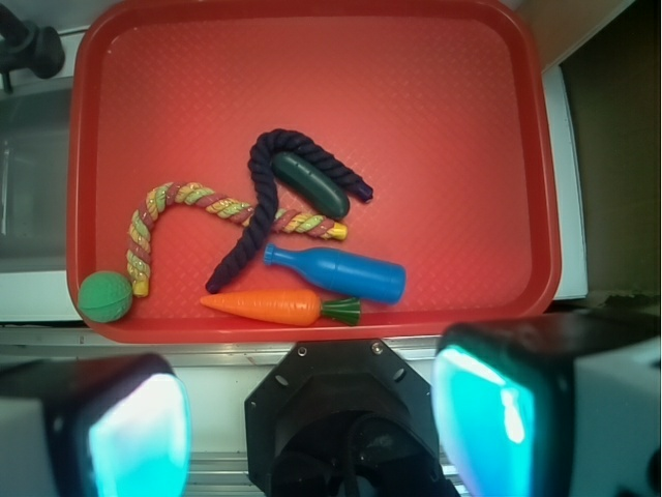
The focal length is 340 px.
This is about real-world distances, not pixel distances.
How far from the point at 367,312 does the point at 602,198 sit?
0.740 feet

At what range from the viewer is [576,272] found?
0.291m

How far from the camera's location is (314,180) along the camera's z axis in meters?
0.264

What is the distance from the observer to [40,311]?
0.277 metres

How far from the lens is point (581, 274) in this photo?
0.291 meters

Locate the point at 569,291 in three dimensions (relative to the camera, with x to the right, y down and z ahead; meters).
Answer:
(0.227, 0.034, 0.290)

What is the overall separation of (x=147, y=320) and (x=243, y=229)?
4.29 inches

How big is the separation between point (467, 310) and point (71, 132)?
363 millimetres

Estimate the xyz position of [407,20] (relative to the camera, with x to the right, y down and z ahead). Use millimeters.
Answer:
(84, -210, 295)

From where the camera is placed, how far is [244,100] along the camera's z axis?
28.7 centimetres

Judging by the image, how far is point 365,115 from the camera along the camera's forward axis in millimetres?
290

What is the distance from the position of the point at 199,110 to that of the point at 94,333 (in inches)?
8.20

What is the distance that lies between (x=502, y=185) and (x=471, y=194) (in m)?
0.030

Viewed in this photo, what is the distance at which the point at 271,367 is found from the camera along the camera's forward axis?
0.910ft

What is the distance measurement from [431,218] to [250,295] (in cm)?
16.3

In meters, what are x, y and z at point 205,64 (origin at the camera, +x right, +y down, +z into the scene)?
(-0.095, -0.164, 0.289)

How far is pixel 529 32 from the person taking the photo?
28.6 centimetres

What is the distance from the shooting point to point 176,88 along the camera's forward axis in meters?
0.287
